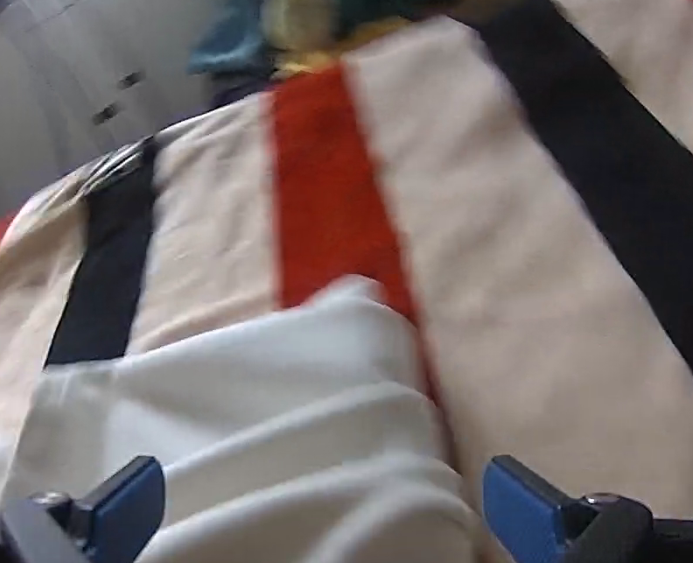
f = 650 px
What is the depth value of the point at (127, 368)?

0.333 m.

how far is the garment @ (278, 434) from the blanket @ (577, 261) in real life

0.183 m.

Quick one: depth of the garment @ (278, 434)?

0.249 m.

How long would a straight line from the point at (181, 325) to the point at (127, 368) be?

0.085 m.

